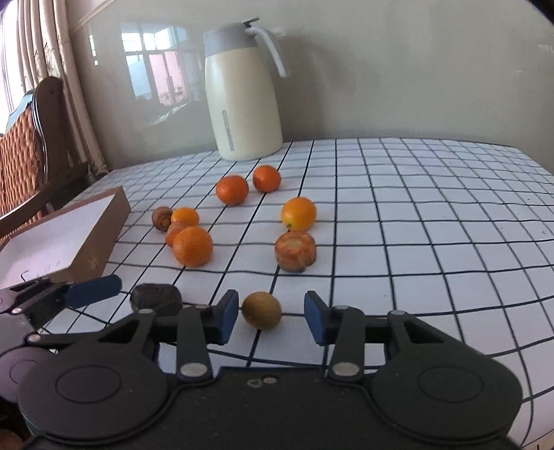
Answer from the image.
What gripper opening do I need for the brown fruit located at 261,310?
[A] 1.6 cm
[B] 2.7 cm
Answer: B
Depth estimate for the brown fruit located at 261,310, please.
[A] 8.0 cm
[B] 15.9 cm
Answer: B
